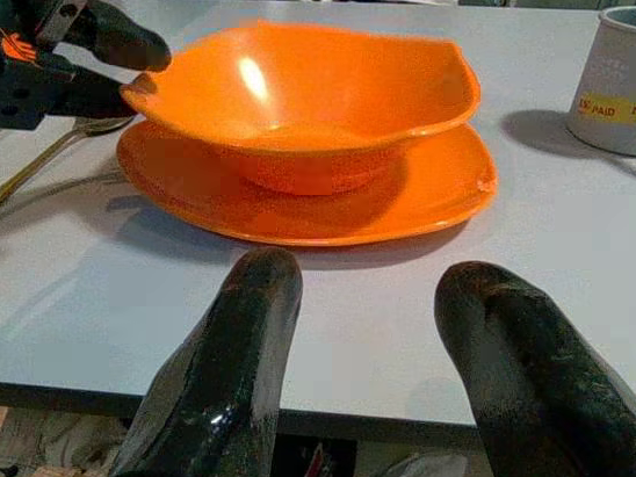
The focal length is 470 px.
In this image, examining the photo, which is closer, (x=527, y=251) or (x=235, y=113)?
(x=527, y=251)

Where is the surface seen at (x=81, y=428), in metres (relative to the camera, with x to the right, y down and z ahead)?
(-0.302, 0.244, 0.606)

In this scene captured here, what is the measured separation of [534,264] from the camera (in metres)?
0.216

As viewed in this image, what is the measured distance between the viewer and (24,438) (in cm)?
58.8

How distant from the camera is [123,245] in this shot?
0.232m

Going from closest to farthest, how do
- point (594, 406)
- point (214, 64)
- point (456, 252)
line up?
point (594, 406)
point (456, 252)
point (214, 64)

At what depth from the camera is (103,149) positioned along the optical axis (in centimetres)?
31.3

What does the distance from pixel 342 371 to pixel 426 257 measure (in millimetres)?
78

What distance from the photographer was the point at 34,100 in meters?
0.182

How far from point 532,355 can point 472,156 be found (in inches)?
8.93

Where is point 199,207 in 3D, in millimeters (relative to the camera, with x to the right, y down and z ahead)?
(-61, -16, 243)

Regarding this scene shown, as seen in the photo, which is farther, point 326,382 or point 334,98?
point 334,98

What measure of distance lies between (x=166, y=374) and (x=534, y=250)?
20.4 centimetres

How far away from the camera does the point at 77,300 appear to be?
0.661ft

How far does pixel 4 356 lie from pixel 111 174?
0.452 feet

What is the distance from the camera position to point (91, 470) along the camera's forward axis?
22.73 inches

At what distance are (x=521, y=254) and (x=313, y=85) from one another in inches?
6.91

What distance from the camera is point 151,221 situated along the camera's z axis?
0.815ft

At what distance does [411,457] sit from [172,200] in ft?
2.243

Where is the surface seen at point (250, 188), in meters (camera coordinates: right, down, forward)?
(-0.037, -0.027, 0.261)

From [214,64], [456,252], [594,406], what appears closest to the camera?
[594,406]

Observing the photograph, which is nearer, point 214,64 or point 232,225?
point 232,225

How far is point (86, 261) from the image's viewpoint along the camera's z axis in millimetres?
222
